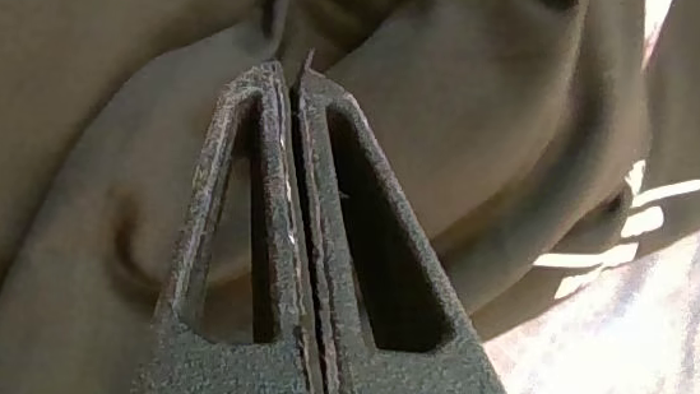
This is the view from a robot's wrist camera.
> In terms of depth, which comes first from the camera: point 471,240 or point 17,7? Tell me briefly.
Point 17,7, it seems.
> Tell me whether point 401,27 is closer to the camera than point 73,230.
Nope
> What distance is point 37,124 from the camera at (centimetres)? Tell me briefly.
Roughly 15.9 cm from the viewpoint.
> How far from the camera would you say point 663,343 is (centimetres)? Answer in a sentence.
That's 40.9 cm.
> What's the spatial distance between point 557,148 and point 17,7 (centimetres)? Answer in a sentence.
It's about 13.3 cm.
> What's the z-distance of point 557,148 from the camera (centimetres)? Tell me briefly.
Close to 21.5 cm.
